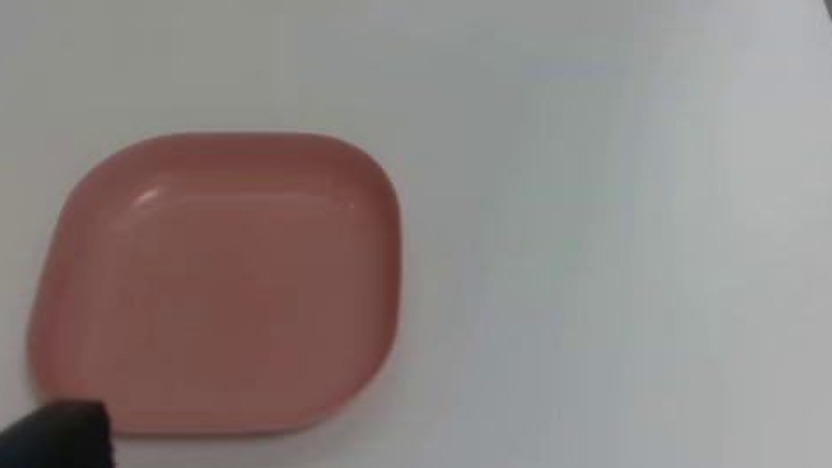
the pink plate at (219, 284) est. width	13.4cm
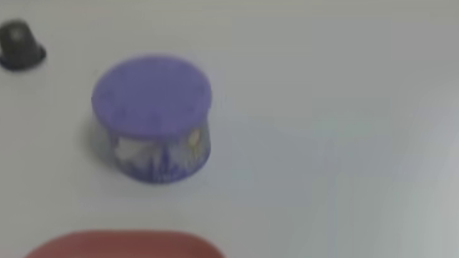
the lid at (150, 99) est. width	7.5cm
